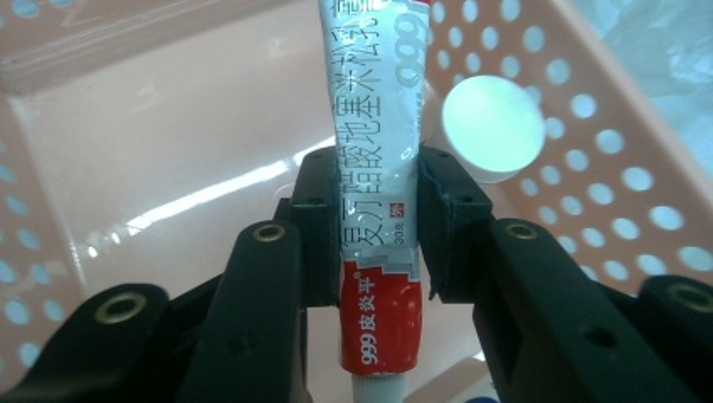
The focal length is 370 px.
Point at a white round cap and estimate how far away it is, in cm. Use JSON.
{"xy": [491, 118], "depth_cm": 13.5}
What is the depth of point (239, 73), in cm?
19.1
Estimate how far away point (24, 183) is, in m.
0.155
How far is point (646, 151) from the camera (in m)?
0.114
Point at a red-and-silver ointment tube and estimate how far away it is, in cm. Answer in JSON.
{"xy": [375, 29], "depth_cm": 8.9}
